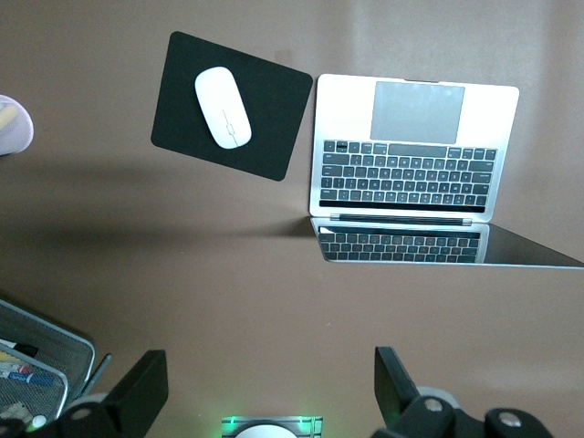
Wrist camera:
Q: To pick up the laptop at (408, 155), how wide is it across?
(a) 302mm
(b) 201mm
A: a
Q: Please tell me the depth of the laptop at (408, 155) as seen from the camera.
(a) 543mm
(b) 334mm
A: a
